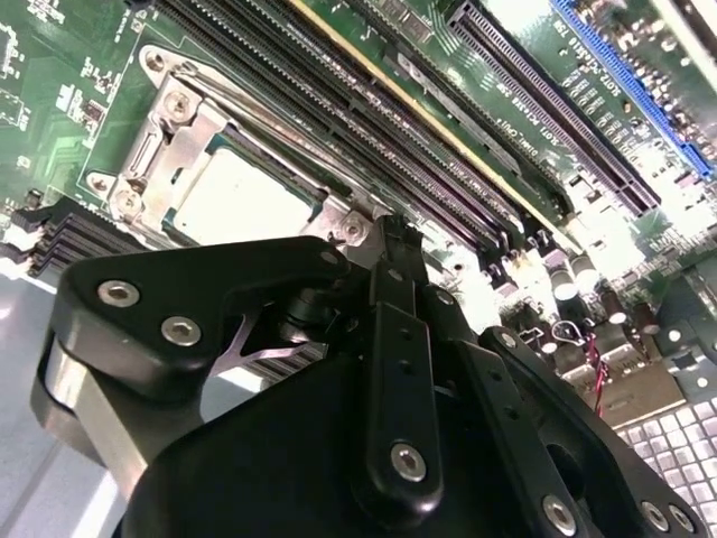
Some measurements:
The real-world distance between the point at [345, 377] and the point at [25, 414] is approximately 149 millimeters.
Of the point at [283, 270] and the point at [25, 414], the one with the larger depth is the point at [25, 414].
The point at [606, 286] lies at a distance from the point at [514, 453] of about 129 millimeters.
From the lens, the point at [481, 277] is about 178 millimeters away.
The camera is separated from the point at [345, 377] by 84 millimeters.
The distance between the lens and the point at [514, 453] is 71 millimeters.
